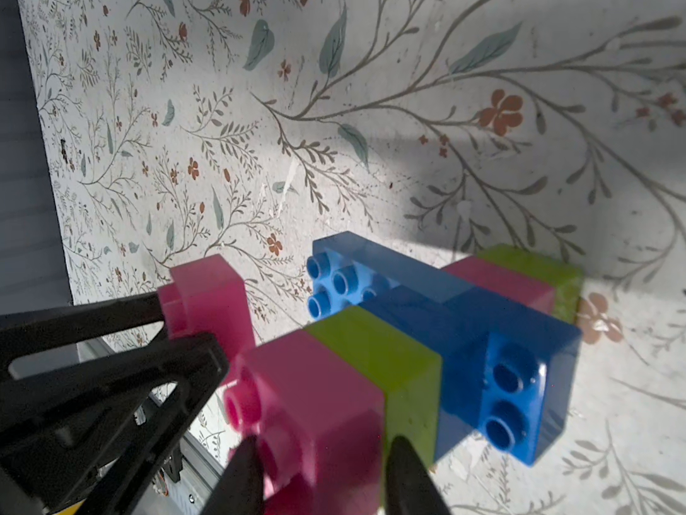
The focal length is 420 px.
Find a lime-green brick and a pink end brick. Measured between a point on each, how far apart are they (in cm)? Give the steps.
Lime-green brick: pixel (388, 355), depth ≈ 10.1 cm
Pink end brick: pixel (299, 400), depth ≈ 8.7 cm
Gap in the image plane ≈ 2.0 cm
Depth gap = 10.1 − 8.7 = 1.4 cm
Straight-line distance = √(gap in the image plane² + depth gap²) = √(2.0² + 1.4²) = 2.4 cm
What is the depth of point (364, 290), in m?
0.144
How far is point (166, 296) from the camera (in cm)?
13.7
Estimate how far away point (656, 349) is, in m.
0.139
